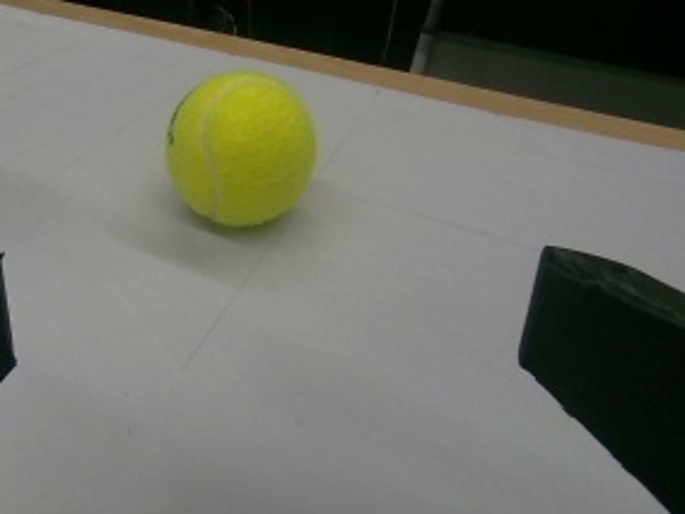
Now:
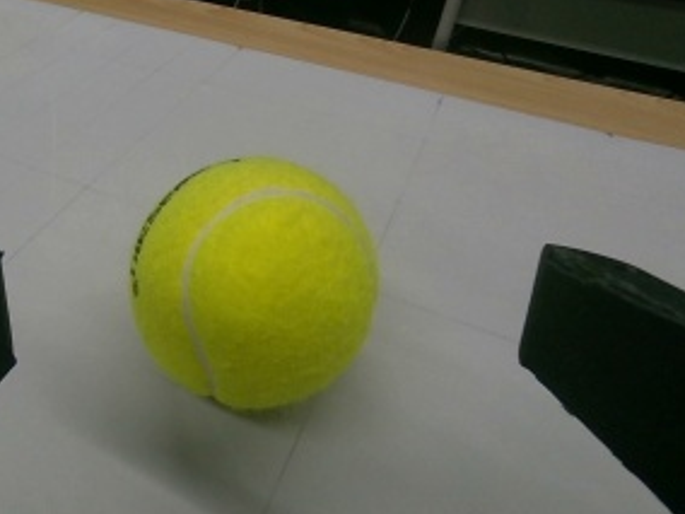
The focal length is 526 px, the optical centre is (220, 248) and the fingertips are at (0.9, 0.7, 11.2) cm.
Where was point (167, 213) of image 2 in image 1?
[193, 95]
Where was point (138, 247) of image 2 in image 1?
[174, 118]
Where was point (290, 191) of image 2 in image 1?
[263, 80]
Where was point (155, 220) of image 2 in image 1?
[185, 101]
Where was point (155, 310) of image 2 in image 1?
[184, 143]
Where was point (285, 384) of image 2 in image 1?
[259, 189]
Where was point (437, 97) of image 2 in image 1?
[375, 89]
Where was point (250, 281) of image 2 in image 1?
[240, 120]
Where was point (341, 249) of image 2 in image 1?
[291, 111]
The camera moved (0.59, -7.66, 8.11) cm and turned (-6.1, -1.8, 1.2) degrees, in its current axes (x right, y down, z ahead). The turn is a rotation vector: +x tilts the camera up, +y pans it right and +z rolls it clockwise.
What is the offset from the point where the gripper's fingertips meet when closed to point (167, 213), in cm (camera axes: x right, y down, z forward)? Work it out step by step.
Same point in image 1: (193, 95)
Lens distortion: small
Corrected for the turn = (193, 95) rotated by (6.1, 1.8, -1.2) degrees = (205, 33)
Parallax in y = 33 - 213 = -180 px
Pixels from centre = 33 - 248 = -215 px
Depth = (focal length * move down - pixels from centre * move ahead) / parallax = (526 * (-7.66) - (-215) * 8.11) / (-180) = (-4029.16 - (-1743.65)) / (-180) = -2285.51 / (-180) = 12.7 cm
Right of the camera = (x - centre x) * depth / focal length = (167 - 220) * 12.7 / 526 = -1.3 cm
Down from the camera = (y - centre y) * depth / focal length = (213 - 248) * 12.7 / 526 = -0.8 cm
From the fingertips = (right, down, depth) - fingertips = (-1.3, -0.8, 12.7) - (0.9, 0.7, 11.2) = (-2.2, -1.5, 1.5) cm
If I closed now, would that point be between the fingertips? no
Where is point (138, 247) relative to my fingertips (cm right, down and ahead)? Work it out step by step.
Same point in image 1: (174, 118)
Lens distortion: small
Corrected for the turn = (174, 118) rotated by (6.1, 1.8, -1.2) degrees = (186, 58)
Parallax in y = 58 - 247 = -189 px
Pixels from centre = 58 - 248 = -190 px
Depth = (focal length * move down - pixels from centre * move ahead) / parallax = (526 * (-7.66) - (-190) * 8.11) / (-189) = (-4029.16 - (-1540.9)) / (-189) = -2488.26 / (-189) = 13.2 cm
Right of the camera = (x - centre x) * depth / focal length = (138 - 220) * 13.2 / 526 = -2.1 cm
Down from the camera = (y - centre y) * depth / focal length = (247 - 248) * 13.2 / 526 = 0.0 cm
From the fingertips = (right, down, depth) - fingertips = (-2.1, 0.0, 13.2) - (0.9, 0.7, 11.2) = (-3.0, -0.7, 2.0) cm
If I closed now, would that point be between the fingertips? no
